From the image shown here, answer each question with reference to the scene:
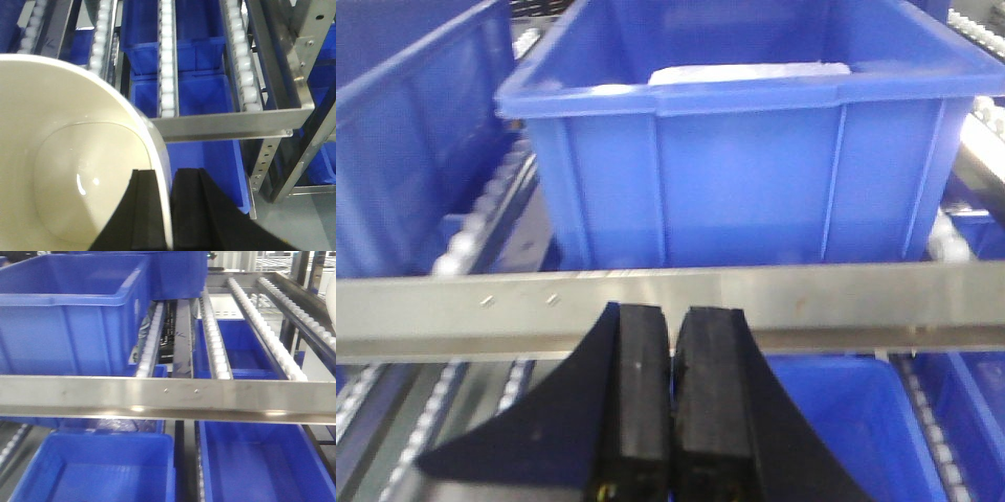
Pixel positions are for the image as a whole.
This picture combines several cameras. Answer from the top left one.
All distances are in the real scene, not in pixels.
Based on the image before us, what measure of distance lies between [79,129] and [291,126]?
391mm

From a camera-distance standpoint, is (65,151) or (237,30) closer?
(65,151)

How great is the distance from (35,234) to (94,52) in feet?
1.45

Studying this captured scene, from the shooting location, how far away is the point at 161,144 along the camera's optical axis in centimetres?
11.9

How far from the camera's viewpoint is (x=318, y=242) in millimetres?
1073

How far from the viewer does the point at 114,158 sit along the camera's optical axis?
174mm

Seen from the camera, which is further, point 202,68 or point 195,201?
point 202,68

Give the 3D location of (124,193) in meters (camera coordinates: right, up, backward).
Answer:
(-0.016, -0.027, -0.093)

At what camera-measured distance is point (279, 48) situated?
478mm

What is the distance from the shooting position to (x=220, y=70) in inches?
36.79

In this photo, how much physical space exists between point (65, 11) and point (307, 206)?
3.869ft

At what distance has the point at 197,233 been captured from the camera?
0.08 metres

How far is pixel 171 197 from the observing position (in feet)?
0.31

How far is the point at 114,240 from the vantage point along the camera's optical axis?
2.81 inches

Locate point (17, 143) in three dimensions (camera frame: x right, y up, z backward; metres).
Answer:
(-0.095, -0.017, -0.166)

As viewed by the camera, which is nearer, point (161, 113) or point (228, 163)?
point (161, 113)

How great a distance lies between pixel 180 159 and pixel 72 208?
2.916 ft

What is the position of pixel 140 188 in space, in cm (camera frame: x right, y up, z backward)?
(-1.0, -2.6, -9.6)

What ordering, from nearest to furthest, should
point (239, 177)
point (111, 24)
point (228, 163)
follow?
point (111, 24)
point (239, 177)
point (228, 163)

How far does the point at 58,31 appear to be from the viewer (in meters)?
0.59

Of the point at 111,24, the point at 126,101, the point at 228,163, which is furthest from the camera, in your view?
the point at 228,163

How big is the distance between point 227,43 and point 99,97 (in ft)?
1.51
